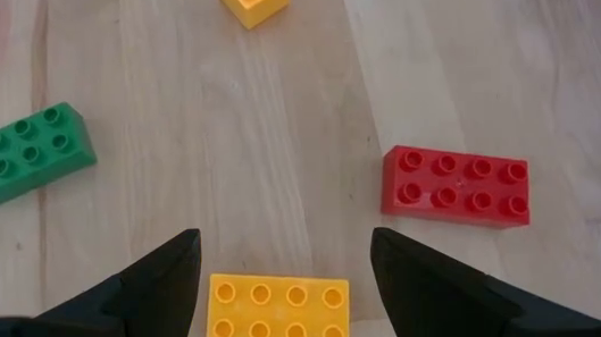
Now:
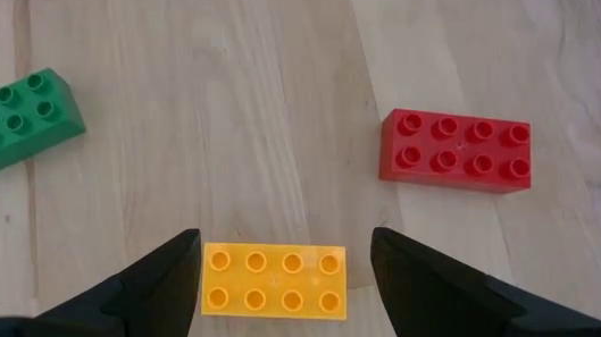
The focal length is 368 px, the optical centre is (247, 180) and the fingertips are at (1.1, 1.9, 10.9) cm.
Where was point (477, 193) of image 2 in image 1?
[477, 229]
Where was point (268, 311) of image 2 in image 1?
out of view
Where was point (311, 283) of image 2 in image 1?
[315, 316]
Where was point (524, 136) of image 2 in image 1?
[521, 174]
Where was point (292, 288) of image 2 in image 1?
[296, 321]
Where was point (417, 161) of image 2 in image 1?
[418, 197]
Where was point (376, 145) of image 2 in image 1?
[378, 181]
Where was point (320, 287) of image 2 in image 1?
[324, 321]
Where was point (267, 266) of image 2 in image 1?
[271, 298]
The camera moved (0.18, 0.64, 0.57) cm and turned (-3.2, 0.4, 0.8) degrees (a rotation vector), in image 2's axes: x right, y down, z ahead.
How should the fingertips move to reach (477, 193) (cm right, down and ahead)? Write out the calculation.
Same point in image 1: (477, 229)
Lens distortion: small, but the shift is too small to rely on once the turn is undone
Estimated depth ≈ 18.3 cm
Right of the camera ≈ 11.6 cm
Down from the camera ≈ 0.7 cm
Offset = (right, down, depth) − fingertips = (11.6, 0.7, 18.3) − (1.1, 1.9, 10.9) = (10.5, -1.2, 7.4) cm
Between the fingers? no
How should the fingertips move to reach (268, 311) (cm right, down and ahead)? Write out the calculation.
Same point in image 1: out of view, so can't triangulate
Estimated depth ≈ 15.7 cm
Right of the camera = (x − centre x) × depth ÷ focal length = (268 − 247) × 15.7 ÷ 368 = 0.9 cm
Down from the camera = (y − centre y) × depth ÷ focal length = (311 − 180) × 15.7 ÷ 368 = 5.6 cm
Offset = (right, down, depth) − fingertips = (0.9, 5.6, 15.7) − (1.1, 1.9, 10.9) = (-0.2, 3.7, 4.8) cm
Between the fingers? no
